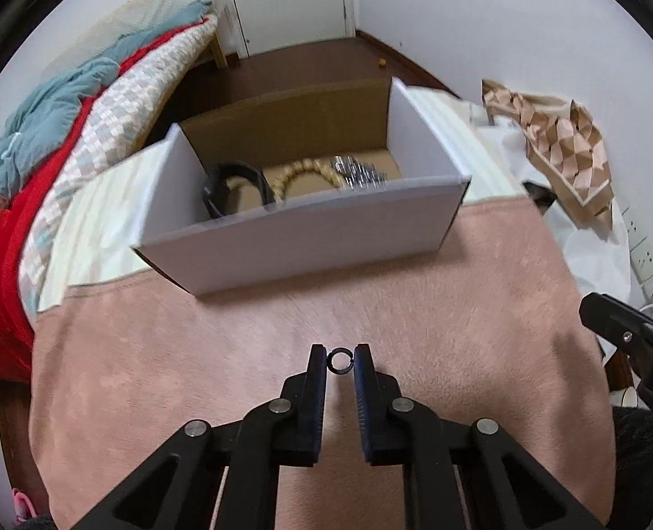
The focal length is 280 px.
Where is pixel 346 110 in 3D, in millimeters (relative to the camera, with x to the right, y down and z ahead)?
(15, -125, 196)

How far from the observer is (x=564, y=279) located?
0.159 meters

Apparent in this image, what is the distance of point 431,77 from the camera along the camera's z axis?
1.064 metres

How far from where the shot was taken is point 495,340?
14.7cm

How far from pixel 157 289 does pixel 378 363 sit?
175 mm

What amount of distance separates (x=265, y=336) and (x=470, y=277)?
14.1cm

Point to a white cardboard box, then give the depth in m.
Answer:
[300,241], 0.147 m

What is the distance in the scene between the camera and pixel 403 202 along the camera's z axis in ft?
0.427

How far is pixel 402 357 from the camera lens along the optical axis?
0.495ft

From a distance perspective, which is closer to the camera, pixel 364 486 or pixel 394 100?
pixel 364 486

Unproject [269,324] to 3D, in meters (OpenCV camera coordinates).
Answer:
(-0.036, 0.038, 0.169)

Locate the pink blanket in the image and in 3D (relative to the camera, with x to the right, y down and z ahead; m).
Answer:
[246,335], at (-0.051, 0.044, 0.167)

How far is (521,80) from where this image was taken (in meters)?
0.559

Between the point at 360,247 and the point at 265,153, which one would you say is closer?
the point at 360,247

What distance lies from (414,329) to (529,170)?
0.660 meters

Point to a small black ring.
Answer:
(338, 362)

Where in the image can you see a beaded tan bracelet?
(300, 178)

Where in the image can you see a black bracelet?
[228,187]

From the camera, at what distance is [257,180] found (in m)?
0.212

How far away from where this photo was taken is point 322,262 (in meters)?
0.172

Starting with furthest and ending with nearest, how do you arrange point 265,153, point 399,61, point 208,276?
1. point 399,61
2. point 265,153
3. point 208,276

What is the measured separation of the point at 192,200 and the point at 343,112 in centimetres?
13.8
